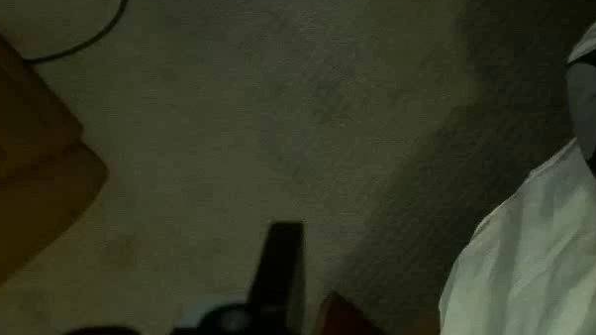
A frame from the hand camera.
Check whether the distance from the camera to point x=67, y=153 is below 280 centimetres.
yep

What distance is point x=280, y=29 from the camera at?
~109.1 centimetres

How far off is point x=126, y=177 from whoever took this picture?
~122.6 centimetres

